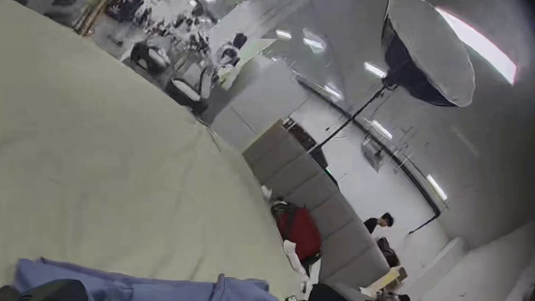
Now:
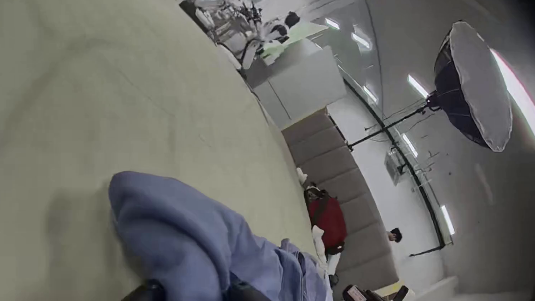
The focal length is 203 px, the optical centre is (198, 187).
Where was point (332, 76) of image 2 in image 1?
[288, 85]
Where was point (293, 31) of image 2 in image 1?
[243, 51]
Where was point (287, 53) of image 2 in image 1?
[243, 73]
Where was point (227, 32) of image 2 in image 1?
[184, 65]
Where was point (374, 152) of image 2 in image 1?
[347, 147]
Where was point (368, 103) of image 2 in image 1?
[331, 101]
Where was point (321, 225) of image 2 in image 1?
[293, 238]
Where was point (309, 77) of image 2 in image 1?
[267, 91]
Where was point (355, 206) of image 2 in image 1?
[327, 210]
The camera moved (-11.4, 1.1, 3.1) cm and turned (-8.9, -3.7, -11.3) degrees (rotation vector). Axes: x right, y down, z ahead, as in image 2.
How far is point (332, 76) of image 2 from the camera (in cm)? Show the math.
Same point in image 1: (288, 85)
Lens distortion: too large to triangulate
Estimated depth ≈ 251.6 cm
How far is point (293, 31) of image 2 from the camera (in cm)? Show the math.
Same point in image 1: (243, 51)
Lens distortion: too large to triangulate
Estimated depth ≈ 283.6 cm
